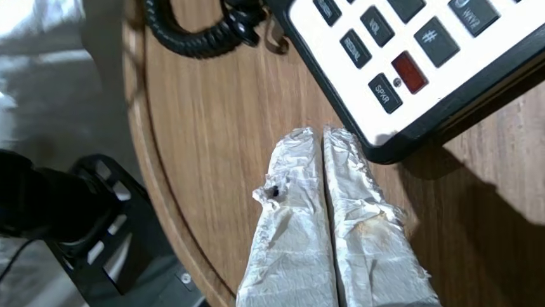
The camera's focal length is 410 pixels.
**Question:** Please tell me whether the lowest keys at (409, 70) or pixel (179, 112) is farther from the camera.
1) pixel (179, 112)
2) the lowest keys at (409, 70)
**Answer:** 1)

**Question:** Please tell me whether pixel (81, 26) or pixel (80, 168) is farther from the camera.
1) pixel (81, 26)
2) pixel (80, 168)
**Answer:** 2)

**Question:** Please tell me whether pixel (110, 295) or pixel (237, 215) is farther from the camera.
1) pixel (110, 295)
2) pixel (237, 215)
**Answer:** 1)

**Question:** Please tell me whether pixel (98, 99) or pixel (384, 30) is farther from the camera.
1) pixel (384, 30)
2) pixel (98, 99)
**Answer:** 2)

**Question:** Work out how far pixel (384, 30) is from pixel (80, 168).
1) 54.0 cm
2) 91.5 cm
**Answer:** 1)

